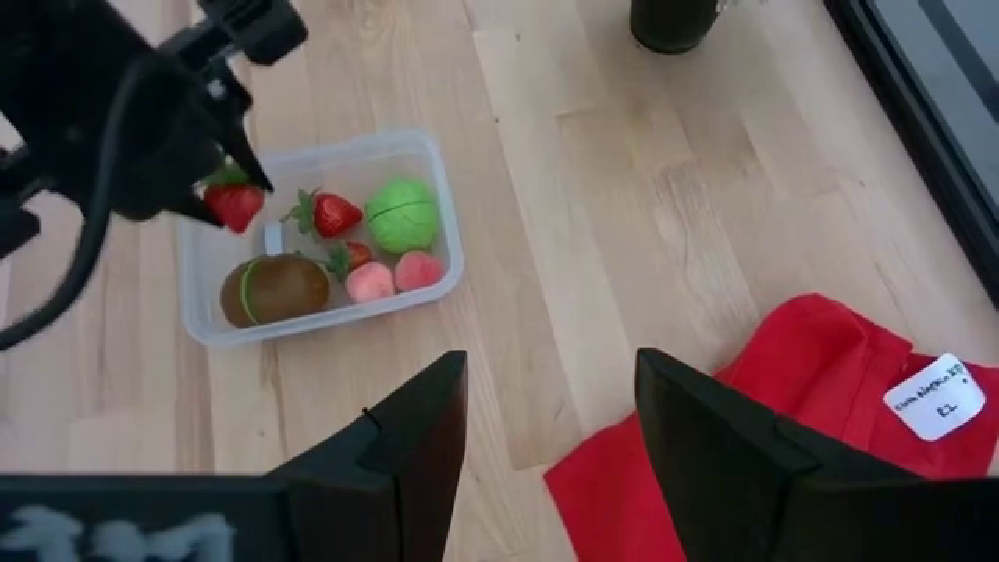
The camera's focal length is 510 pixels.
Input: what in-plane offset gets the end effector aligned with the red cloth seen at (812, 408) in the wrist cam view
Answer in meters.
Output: 0.172 m right and 0.116 m down, roughly.
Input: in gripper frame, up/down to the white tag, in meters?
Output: I'd say 0.116 m down.
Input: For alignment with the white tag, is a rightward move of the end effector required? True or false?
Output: true
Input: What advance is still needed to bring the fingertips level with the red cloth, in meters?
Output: It's 0.156 m.
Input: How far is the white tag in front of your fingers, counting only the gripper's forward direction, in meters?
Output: The white tag: 0.177 m.
